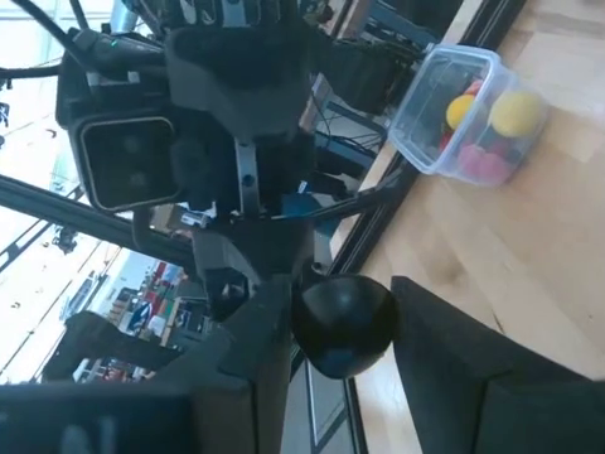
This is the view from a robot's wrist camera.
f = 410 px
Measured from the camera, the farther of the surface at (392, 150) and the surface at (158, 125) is the surface at (392, 150).
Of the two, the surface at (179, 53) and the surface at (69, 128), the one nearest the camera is the surface at (179, 53).
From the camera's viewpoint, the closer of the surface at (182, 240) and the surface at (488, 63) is the surface at (488, 63).
